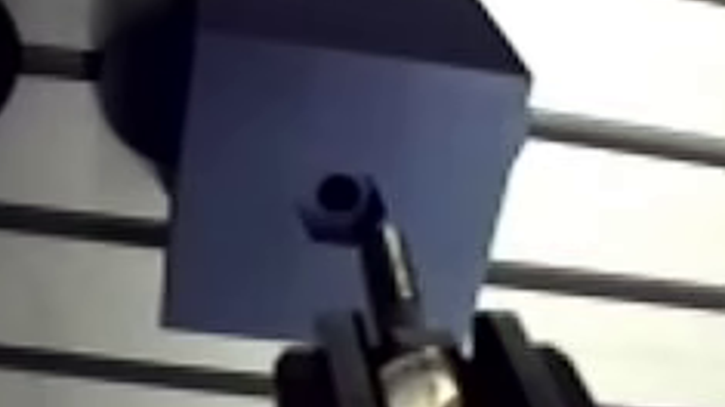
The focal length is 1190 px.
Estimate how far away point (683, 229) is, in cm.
34.7
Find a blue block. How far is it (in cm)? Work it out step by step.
Pixel: (356, 75)
Edge pixels: (181, 142), (510, 164)
Apparent size = sqrt((510 - 181)^2 + (164 - 142)^2) = 330 px
Real size ≈ 7.4 cm
Depth = focal length * real size / apparent size = 1190 * 7.4 / 330 = 26.7 cm
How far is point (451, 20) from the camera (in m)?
0.280
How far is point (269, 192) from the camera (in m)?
0.264
